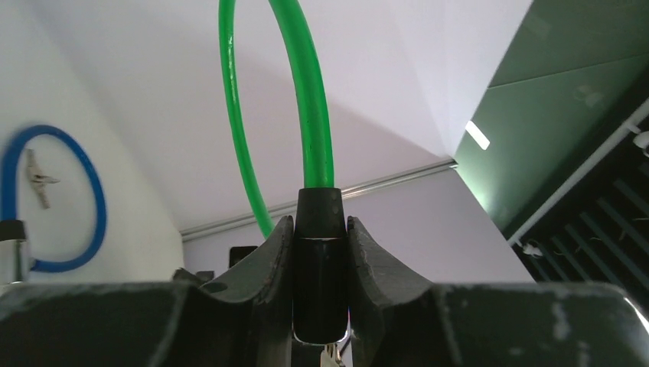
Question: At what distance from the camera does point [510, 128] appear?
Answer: 1.6 m from the camera.

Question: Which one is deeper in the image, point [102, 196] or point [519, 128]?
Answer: I think point [519, 128].

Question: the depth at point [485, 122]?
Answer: It's about 1.5 m away.

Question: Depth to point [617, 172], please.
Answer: Looks like 1.7 m.

